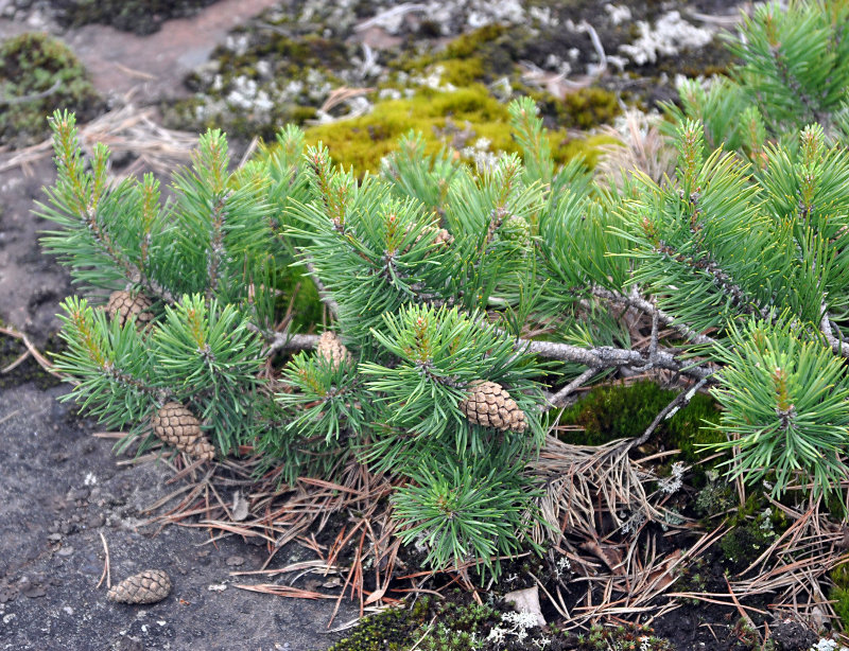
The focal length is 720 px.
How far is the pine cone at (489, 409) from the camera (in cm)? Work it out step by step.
Opposite edges: (459, 405), (527, 423)
Actual size ≈ 17.7 cm
Size in pixels = √((527 - 459)² + (423 - 405)²) = 70 px
Depth = focal length · actual size / size in pixels = 720 · 17.7 / 70 = 182.1 cm
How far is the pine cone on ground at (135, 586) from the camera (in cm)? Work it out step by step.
Opposite edges: (107, 593), (171, 583)
Actual size ≈ 19.3 cm
Size in pixels = √((171 - 107)² + (593 - 583)²) = 65 px
Depth = focal length · actual size / size in pixels = 720 · 19.3 / 65 = 213.8 cm
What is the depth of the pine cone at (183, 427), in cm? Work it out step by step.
Opposite edges: (159, 408), (210, 459)
Actual size ≈ 21.8 cm
Size in pixels = √((210 - 159)² + (459 - 408)²) = 72 px
Depth = focal length · actual size / size in pixels = 720 · 21.8 / 72 = 218.0 cm
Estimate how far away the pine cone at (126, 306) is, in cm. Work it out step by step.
Opposite edges: (105, 306), (151, 306)
Actual size ≈ 14.5 cm
Size in pixels = 151 - 105 = 46 px
Depth = focal length · actual size / size in pixels = 720 · 14.5 / 46 = 227.0 cm
